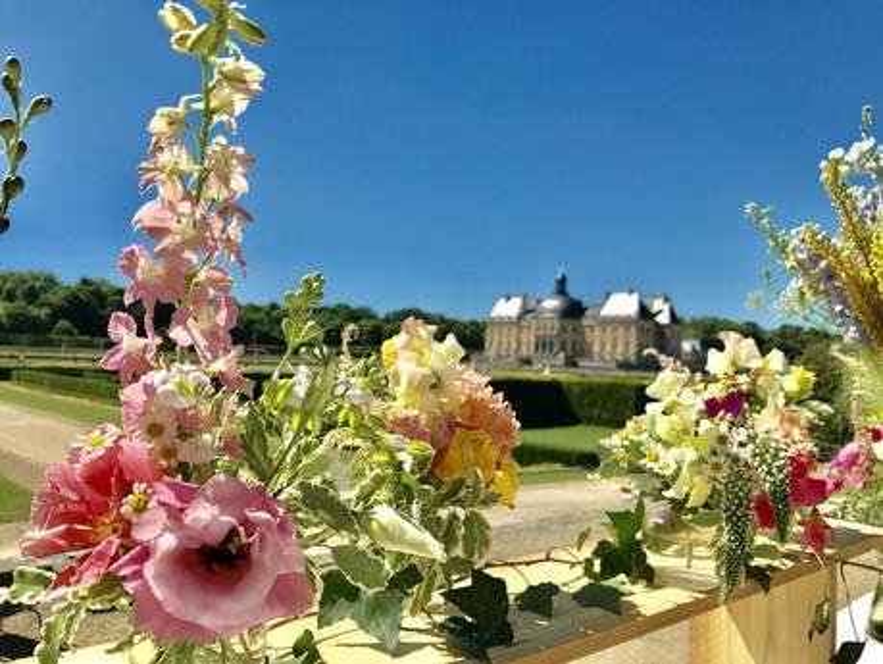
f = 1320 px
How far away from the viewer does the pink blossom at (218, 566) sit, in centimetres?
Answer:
62.8
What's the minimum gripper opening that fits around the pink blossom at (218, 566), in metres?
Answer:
0.083
